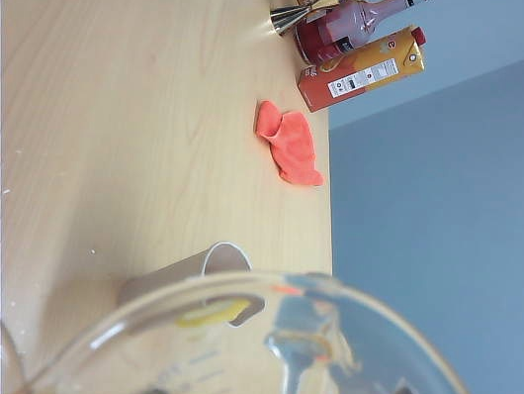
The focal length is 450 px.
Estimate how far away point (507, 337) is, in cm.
154.7
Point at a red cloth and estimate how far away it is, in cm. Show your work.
Position in the image: (287, 131)
Edges: (276, 107), (297, 183)
Size in the image = √((297 - 276)² + (183 - 107)²) = 79 px
True size ≈ 12.5 cm
Depth = focal length × true size / size in the image = 450 × 12.5 / 79 = 71.2 cm
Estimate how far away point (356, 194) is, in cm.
226.6
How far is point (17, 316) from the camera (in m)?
0.292
